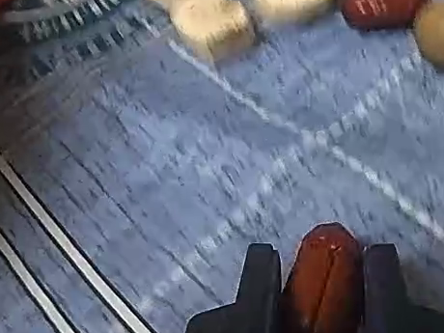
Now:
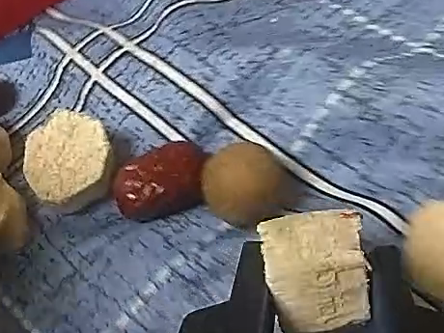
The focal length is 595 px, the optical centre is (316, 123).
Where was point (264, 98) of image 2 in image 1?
out of view
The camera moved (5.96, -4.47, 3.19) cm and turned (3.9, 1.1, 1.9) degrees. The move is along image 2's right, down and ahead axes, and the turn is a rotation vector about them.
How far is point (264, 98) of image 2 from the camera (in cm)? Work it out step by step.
Same point in image 1: out of view, so can't triangulate
Depth ≈ 17.7 cm
